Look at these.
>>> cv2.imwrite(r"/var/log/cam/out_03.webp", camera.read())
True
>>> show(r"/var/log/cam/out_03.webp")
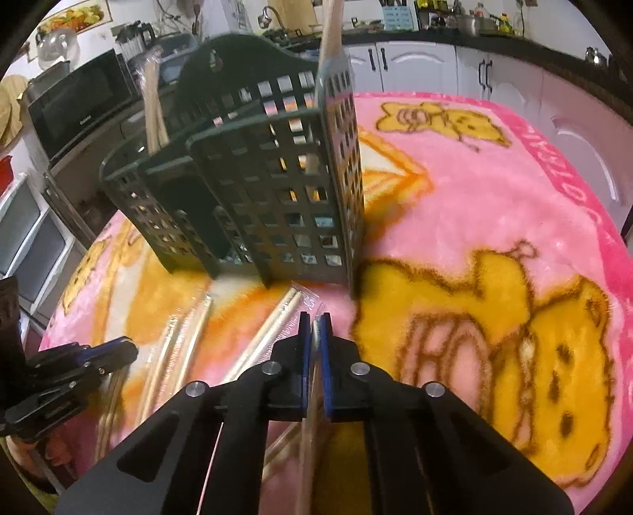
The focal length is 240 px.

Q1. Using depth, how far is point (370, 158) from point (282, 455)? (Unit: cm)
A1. About 26.8 centimetres.

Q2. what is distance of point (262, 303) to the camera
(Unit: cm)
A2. About 15.8 centimetres.

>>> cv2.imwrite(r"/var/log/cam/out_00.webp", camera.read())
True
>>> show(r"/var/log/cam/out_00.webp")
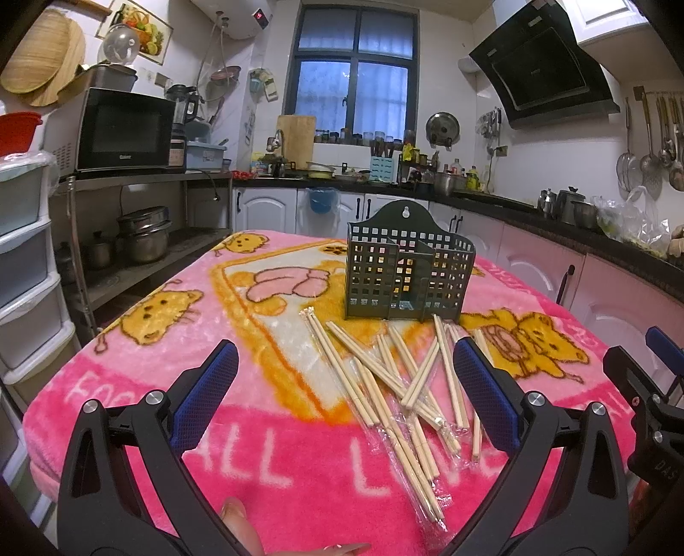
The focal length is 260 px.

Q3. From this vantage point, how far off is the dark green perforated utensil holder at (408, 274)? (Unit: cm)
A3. About 37.9 centimetres.

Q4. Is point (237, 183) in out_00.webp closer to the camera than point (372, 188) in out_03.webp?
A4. No.

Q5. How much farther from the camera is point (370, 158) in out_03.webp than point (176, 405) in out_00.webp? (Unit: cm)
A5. 18.2 centimetres.

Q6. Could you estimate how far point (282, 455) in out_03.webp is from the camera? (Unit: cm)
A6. About 9.3 centimetres.

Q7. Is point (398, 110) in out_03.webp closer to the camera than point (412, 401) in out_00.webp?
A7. No.

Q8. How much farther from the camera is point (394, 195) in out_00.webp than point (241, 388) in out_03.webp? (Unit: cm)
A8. 149.1 centimetres.

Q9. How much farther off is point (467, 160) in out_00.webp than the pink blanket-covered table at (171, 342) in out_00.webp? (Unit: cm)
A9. About 167.7 centimetres.

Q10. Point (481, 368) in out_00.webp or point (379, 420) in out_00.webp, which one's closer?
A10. Point (481, 368) in out_00.webp.

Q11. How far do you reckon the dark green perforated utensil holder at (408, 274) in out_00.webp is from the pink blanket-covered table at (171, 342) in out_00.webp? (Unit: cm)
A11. About 33.3 centimetres.

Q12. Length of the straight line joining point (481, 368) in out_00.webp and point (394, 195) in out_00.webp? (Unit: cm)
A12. About 158.4 centimetres.

